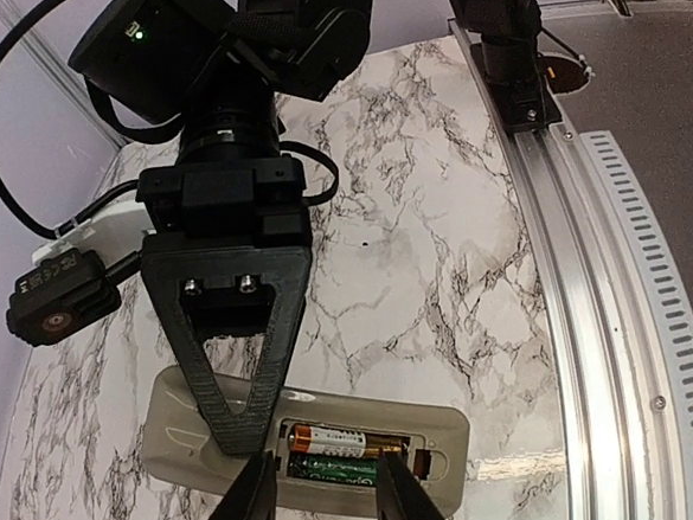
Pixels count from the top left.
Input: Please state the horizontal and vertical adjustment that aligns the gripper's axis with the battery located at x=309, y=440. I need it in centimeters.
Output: left 0.5cm; down 2.7cm
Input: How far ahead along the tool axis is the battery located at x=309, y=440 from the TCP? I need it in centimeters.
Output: around 3.4cm
